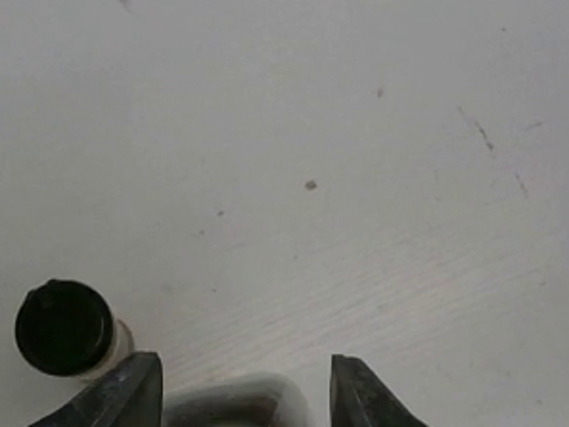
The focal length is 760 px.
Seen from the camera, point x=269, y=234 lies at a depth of 43.9 cm.
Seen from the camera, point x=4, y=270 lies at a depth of 42.0 cm.
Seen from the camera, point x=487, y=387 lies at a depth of 42.4 cm.
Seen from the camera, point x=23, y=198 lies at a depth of 43.3 cm.
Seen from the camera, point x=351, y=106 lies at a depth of 46.5 cm.
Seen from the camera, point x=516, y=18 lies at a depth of 49.1 cm.
